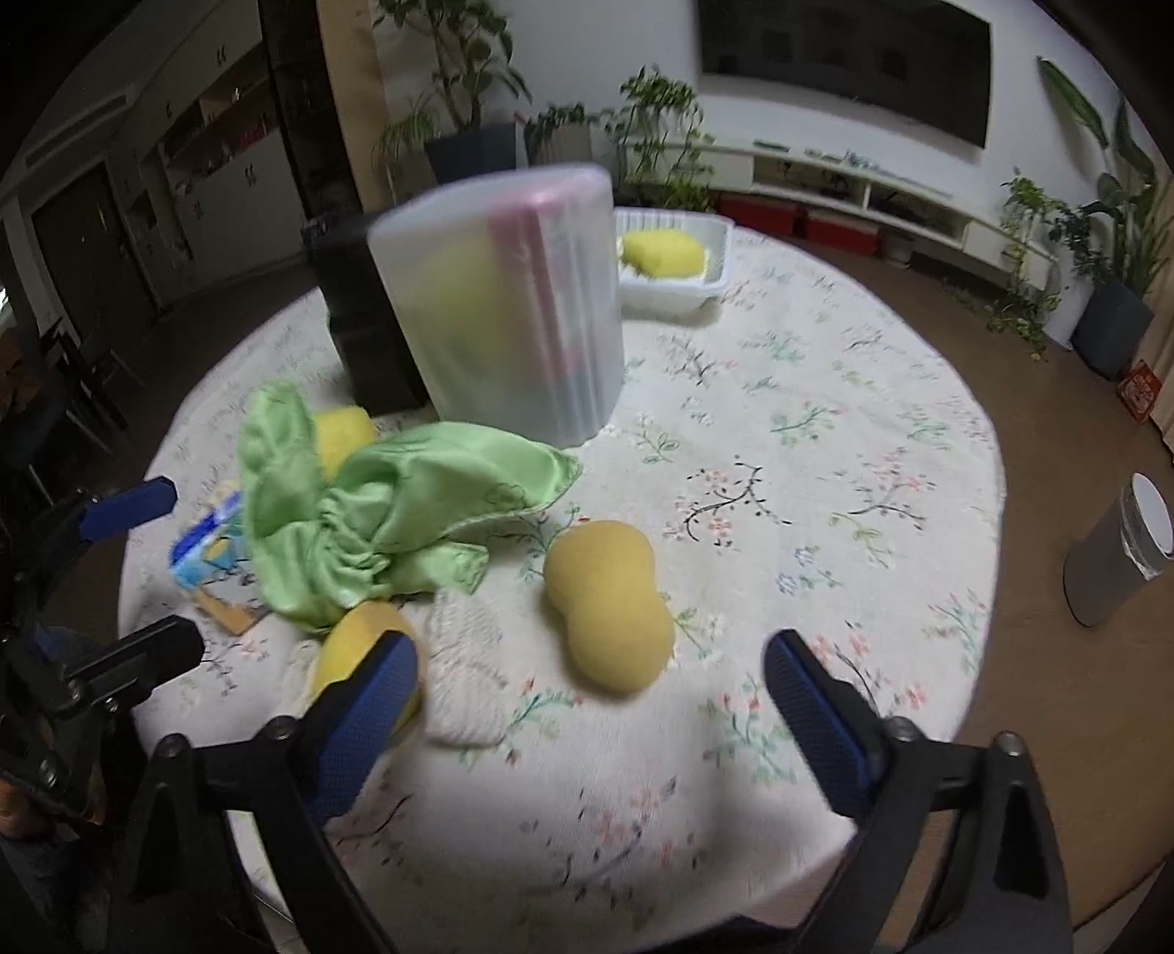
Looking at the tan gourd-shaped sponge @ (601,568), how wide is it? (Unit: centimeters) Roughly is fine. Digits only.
3
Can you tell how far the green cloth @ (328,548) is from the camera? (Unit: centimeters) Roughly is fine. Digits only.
14
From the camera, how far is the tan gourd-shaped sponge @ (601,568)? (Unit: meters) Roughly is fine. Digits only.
0.14
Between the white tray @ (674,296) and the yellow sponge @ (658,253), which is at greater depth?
yellow sponge
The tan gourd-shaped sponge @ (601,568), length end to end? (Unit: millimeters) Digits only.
59
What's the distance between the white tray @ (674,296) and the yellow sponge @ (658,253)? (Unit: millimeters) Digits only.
86
